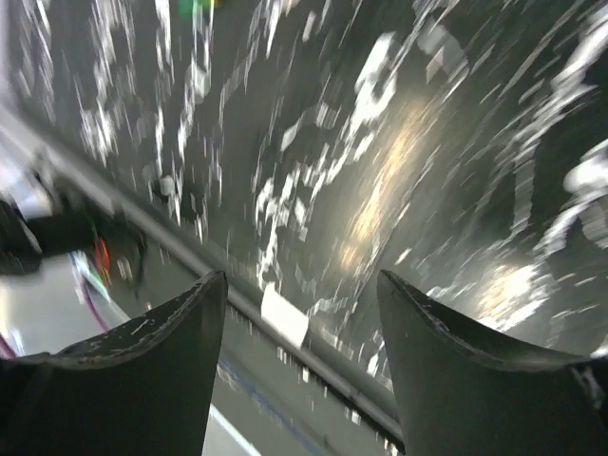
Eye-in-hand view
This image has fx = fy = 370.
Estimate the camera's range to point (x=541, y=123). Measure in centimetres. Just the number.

18.6

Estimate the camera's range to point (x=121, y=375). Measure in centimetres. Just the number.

6.4

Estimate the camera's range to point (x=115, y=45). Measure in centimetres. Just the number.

37.2

